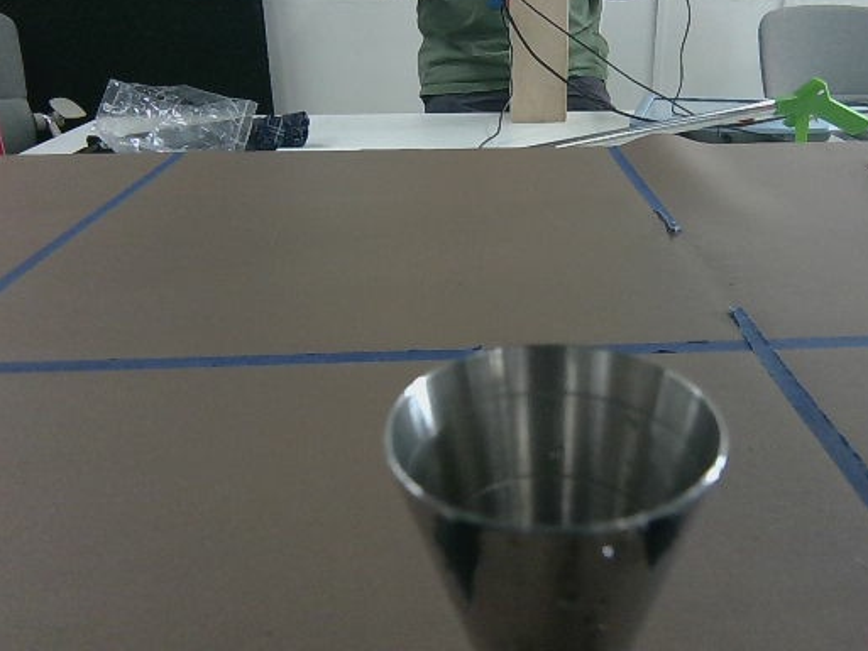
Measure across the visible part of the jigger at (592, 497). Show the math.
Actual span ≈ 4.3 cm
Endpoints: (406, 497), (699, 497)
Apparent span = 699 − 406 = 293 px
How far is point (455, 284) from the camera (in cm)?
44.8
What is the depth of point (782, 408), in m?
0.33
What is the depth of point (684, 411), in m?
0.12
